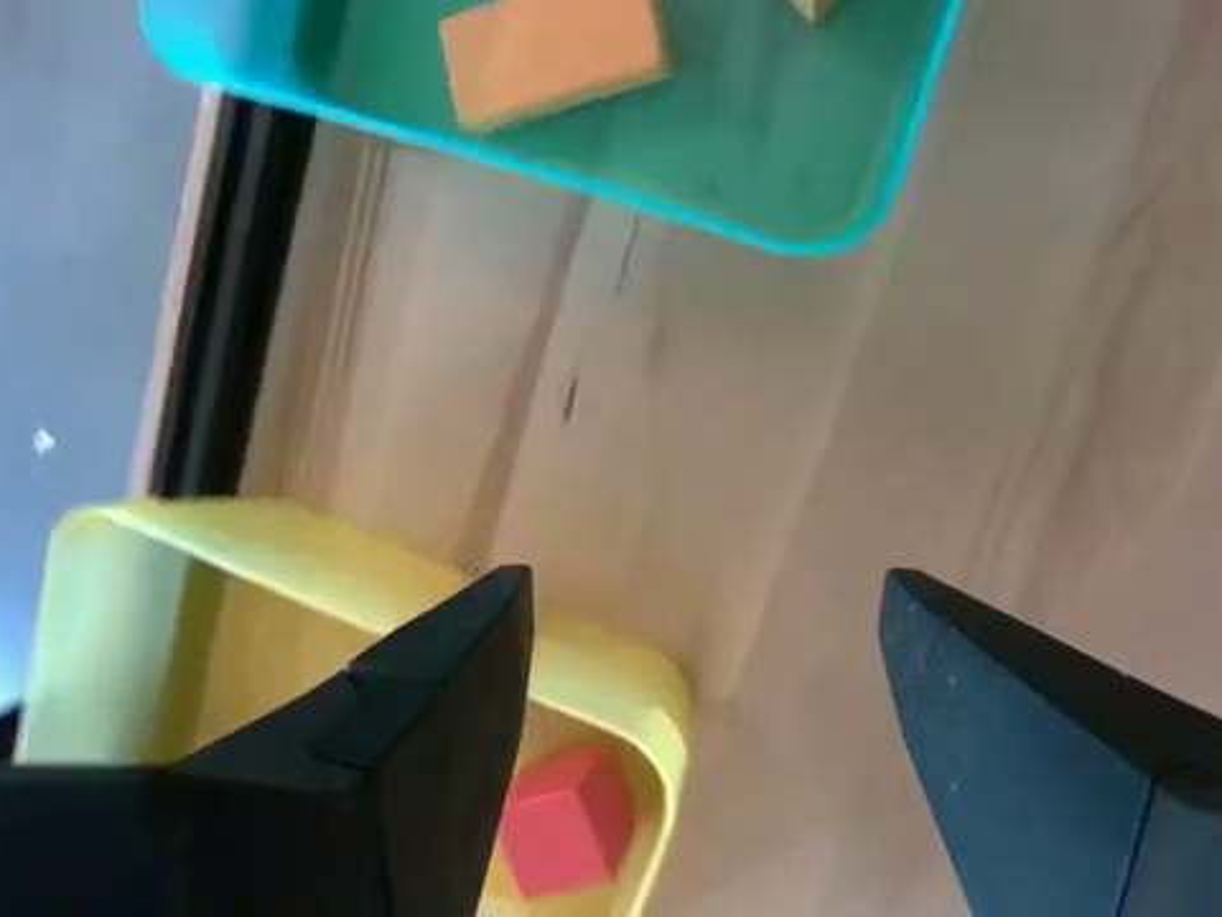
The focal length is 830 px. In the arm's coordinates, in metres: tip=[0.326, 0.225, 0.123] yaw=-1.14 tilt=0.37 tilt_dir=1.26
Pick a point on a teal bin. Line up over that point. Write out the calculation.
Teal bin: pixel (757, 151)
Going straight down, the gripper lands at: (813, 488)
Offset right in the image ≈ -0.017 m
Offset up in the image ≈ 0.095 m
Image right, in the arm's axes = (cos(yaw), sin(yaw)) = (cos(-1.14), sin(-1.14)) = (0.418, -0.909)
Image up, in the arm's axes = (-sin(yaw), cos(yaw)) = (0.909, 0.418)
Move = offset right × image right + offset up × image up = -0.017 × (0.418, -0.909) + 0.095 × (0.909, 0.418) = (0.079, 0.055) m
Target = tip + move = (0.326, 0.225) + (0.079, 0.055) = (0.405, 0.280) m
Distance to move = √(0.079² + 0.055²) = 0.096 m
Already lined up (within 0.02 m)? 0.096 ≥ 0.02, so no
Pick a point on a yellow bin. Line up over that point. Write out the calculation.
Yellow bin: pixel (128, 599)
Going straight down, the gripper lands at: (813, 488)
Offset right in the image ≈ -0.210 m
Offset up in the image ≈ -0.039 m
Image right, in the arm's axes = (cos(yaw), sin(yaw)) = (cos(-1.14), sin(-1.14)) = (0.418, -0.909)
Image up, in the arm's axes = (-sin(yaw), cos(yaw)) = (0.909, 0.418)
Move = offset right × image right + offset up × image up = -0.210 × (0.418, -0.909) + (-0.039) × (0.909, 0.418) = (-0.123, 0.175) m
Target = tip + move = (0.326, 0.225) + (-0.123, 0.175) = (0.203, 0.400) m
Distance to move = √((-0.123)² + 0.175²) = 0.214 m
Already lined up (within 0.02 m)? 0.214 ≥ 0.02, so no
